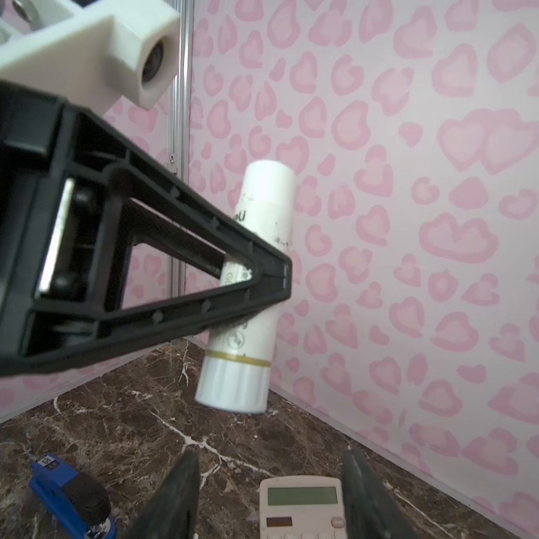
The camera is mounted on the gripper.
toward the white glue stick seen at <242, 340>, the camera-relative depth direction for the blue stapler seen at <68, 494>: closer
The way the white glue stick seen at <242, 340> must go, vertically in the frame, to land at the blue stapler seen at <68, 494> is down.
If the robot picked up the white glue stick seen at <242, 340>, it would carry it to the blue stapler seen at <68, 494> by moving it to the left in the frame.
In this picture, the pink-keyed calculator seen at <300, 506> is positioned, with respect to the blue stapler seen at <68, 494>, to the right.
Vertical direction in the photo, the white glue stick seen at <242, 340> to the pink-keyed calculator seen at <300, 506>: down.
